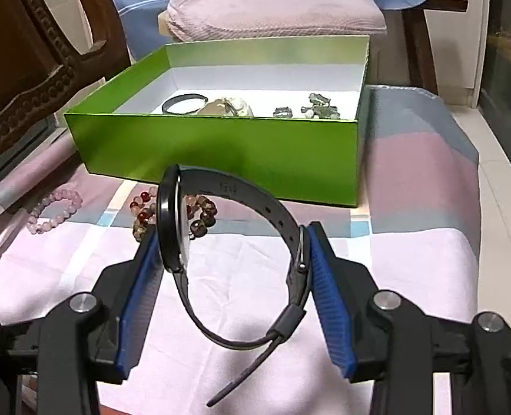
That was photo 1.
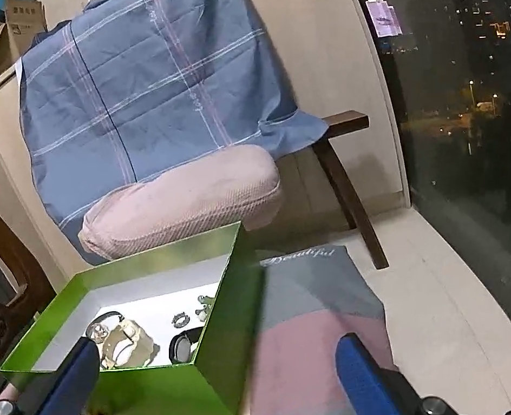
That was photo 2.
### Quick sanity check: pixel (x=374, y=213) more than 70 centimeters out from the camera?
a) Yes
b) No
a

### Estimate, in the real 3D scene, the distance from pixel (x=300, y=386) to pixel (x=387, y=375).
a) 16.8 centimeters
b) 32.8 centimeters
a

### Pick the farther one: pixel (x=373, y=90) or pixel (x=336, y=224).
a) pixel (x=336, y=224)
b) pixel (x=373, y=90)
a

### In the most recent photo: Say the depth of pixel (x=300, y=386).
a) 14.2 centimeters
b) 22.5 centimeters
b

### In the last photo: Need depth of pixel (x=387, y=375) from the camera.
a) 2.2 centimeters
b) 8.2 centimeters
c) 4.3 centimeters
b

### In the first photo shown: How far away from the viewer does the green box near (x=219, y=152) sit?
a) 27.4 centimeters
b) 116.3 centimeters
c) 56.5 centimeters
a

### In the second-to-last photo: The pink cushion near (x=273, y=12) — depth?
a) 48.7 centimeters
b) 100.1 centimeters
a

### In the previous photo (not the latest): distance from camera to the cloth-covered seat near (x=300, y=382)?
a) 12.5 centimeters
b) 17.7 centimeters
b

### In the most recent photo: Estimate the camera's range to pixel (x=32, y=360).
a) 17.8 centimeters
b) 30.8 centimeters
b

